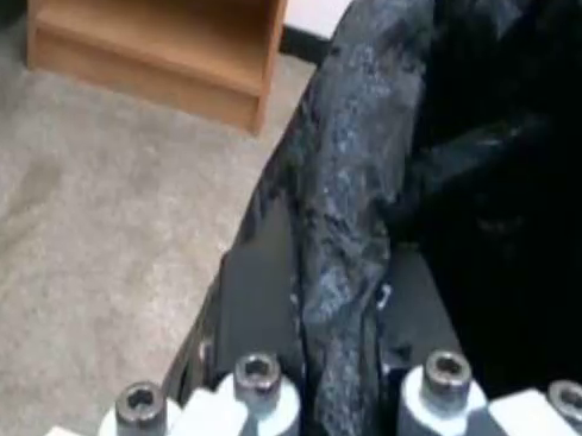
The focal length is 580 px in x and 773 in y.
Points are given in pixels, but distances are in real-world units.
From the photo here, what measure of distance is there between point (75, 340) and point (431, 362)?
1.888ft

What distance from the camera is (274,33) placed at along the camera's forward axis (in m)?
0.943

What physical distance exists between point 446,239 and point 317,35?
1107 millimetres

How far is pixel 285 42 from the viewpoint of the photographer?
49.62 inches

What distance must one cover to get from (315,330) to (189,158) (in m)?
0.819

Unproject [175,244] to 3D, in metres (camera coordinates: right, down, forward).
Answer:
(-0.151, 0.026, 0.753)

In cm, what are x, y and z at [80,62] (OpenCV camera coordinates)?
(-35.0, -19.3, 95.5)

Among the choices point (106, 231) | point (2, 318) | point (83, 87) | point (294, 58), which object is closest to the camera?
point (2, 318)

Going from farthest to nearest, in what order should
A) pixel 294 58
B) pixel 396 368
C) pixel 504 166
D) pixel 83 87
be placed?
pixel 294 58, pixel 83 87, pixel 504 166, pixel 396 368

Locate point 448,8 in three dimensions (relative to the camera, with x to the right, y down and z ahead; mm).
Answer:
(38, -38, 145)

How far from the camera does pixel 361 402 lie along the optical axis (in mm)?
93

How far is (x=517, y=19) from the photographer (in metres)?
0.158

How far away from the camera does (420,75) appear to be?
133 mm

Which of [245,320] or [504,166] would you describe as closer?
[245,320]

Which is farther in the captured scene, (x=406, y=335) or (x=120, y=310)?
(x=120, y=310)

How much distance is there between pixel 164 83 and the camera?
972 mm

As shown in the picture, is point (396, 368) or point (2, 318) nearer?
point (396, 368)

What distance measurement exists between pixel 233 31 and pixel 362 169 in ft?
3.347

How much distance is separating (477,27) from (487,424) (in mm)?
97

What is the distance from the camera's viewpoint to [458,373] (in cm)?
8.8

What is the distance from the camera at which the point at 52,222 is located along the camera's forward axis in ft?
2.335

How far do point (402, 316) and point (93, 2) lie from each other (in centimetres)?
102.5

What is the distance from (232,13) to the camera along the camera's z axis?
3.796 ft
